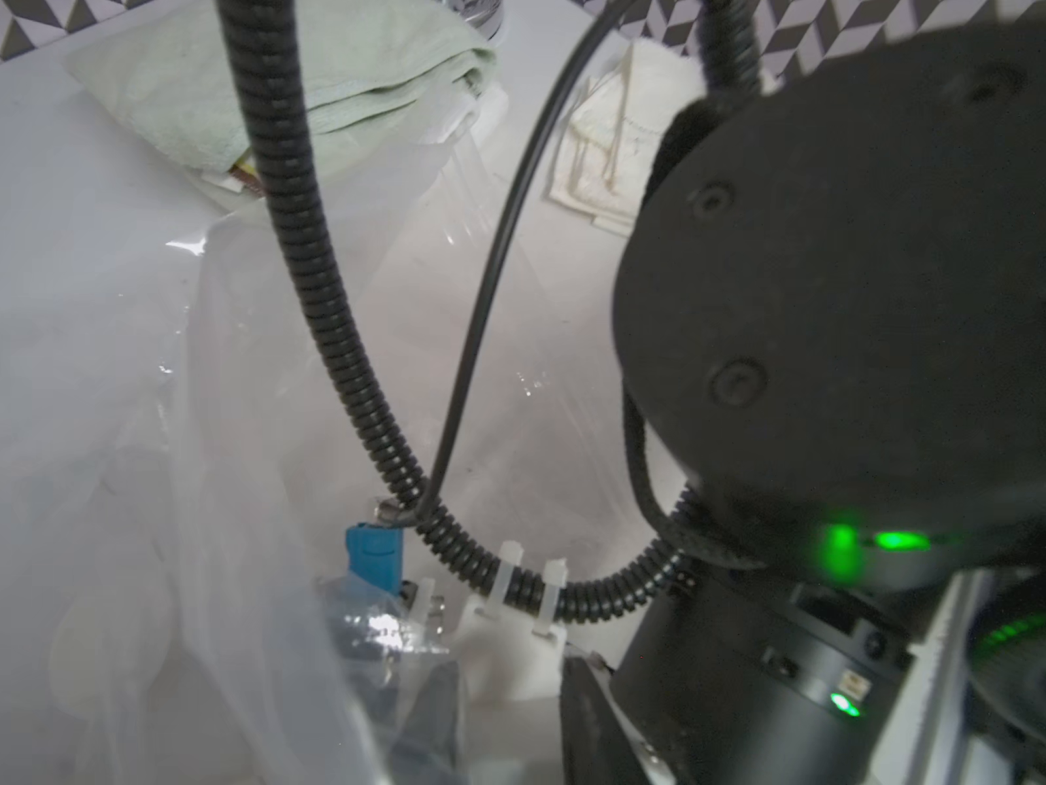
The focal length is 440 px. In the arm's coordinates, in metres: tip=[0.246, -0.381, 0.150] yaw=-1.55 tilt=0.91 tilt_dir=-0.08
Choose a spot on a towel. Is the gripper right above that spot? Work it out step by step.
Towel: at (378, 50)
Spot straight below the gripper: (432, 637)
Gap right in the picture ~ -0.048 m
Gap up in the picture ~ 0.304 m
Picture right, in the arm's axes = (cos(yaw), sin(yaw)) = (cos(-1.55), sin(-1.55)) = (0.021, -1.000)
Picture up, in the arm's axes = (-sin(yaw), cos(yaw)) = (1.000, 0.021)
Move = gap right * picture right + gap up * picture up = -0.048 * (0.021, -1.000) + 0.304 * (1.000, 0.021) = (0.303, 0.054) m
New position = tip + move = (0.246, -0.381) + (0.303, 0.054) = (0.549, -0.327) m
Distance to move = sqrt(0.303**2 + 0.054**2) = 0.308 m
Lined up (within 0.02 m)? 0.308 >= 0.02, so no
